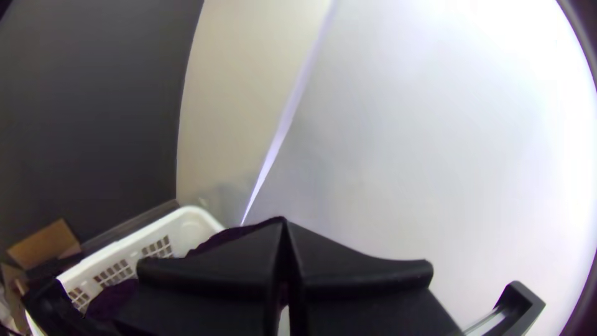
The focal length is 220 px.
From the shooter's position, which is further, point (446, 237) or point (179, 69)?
point (179, 69)

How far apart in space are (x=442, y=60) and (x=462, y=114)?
0.122 m

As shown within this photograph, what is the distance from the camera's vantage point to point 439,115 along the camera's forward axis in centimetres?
35.7

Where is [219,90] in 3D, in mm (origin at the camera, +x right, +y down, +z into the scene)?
(-235, -298, 721)

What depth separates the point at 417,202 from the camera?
442 millimetres

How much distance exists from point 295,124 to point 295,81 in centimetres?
11.9

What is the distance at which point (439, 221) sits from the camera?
416mm

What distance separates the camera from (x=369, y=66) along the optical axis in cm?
41.6

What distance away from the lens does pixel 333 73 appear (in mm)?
471

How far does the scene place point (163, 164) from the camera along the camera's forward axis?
1028 millimetres

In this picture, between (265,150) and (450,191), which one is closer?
(450,191)

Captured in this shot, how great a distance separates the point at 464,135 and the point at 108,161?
1221 mm

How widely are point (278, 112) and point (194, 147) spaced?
50.3 centimetres

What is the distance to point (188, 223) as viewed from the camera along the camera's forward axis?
1.572 ft

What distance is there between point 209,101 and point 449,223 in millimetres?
888

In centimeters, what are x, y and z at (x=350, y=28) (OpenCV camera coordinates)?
(15.7, -33.7, 40.6)

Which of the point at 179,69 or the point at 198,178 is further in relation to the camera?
the point at 198,178

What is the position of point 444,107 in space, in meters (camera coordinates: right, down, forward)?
(0.342, -0.137, 0.345)

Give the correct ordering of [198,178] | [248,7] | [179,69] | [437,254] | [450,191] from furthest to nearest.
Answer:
1. [198,178]
2. [179,69]
3. [248,7]
4. [437,254]
5. [450,191]

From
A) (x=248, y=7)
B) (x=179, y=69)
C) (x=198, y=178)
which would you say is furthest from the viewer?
(x=198, y=178)

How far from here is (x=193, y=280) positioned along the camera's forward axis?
0.125 feet

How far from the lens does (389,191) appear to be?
47.9cm

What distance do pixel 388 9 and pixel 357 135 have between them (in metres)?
0.324
